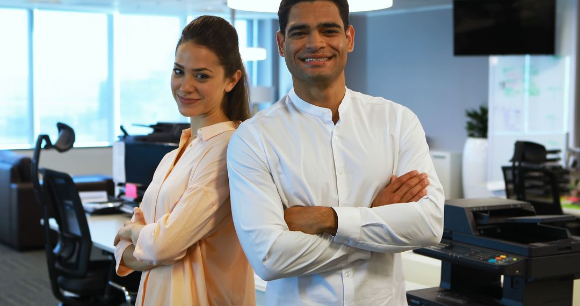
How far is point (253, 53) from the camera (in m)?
7.57
